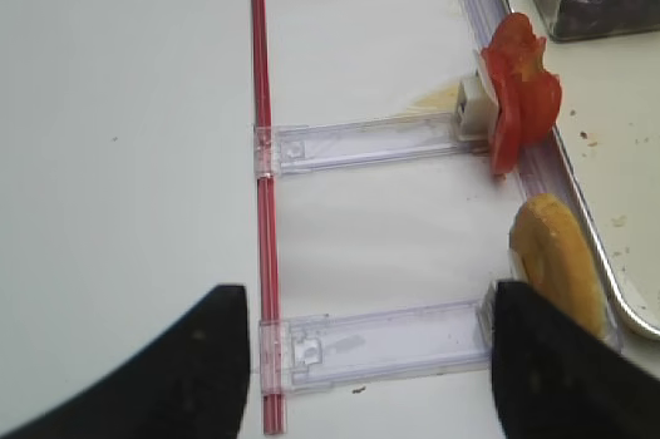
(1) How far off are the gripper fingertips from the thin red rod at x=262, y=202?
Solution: about 27.2 cm
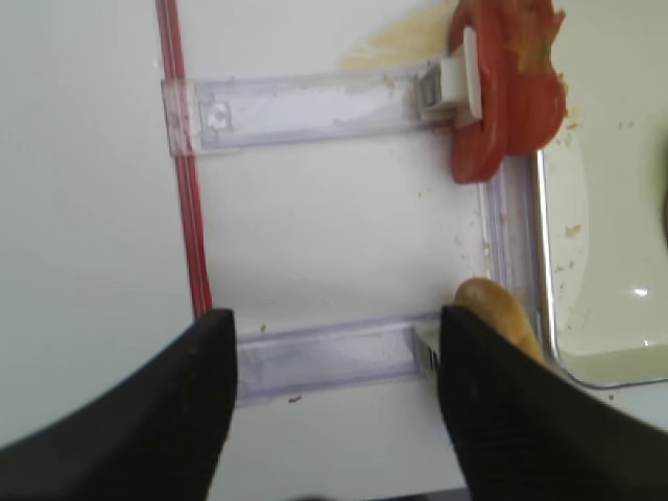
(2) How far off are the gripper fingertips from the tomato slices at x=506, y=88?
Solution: about 16.7 cm
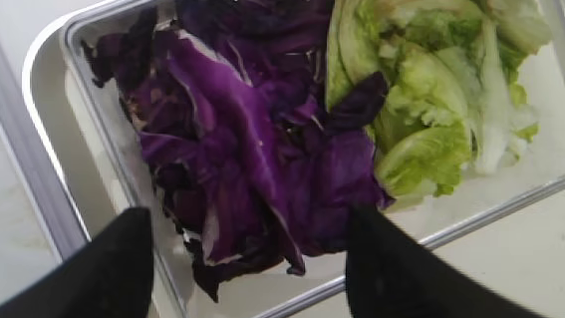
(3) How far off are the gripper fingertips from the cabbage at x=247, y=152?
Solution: about 7.6 cm
